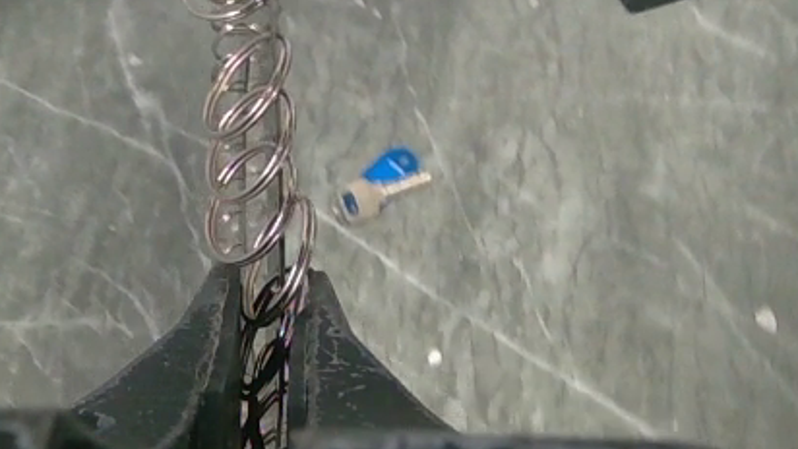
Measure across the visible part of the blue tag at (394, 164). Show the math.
Actual size ≈ 3.1 cm
Edge pixels: (366, 179), (414, 155)
Size in the image = √((414 − 366)² + (179 − 155)²) = 54 px
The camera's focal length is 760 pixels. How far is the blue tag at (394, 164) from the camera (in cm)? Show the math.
Distance from the camera = focal length × actual size ÷ size in the image = 760 × 3.1 ÷ 54 = 43.6 cm
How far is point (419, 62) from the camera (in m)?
0.453
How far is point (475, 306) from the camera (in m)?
0.390
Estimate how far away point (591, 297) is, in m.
0.382
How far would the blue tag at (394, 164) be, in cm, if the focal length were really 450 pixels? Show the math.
Distance from the camera = focal length × actual size ÷ size in the image = 450 × 3.1 ÷ 54 = 25.8 cm
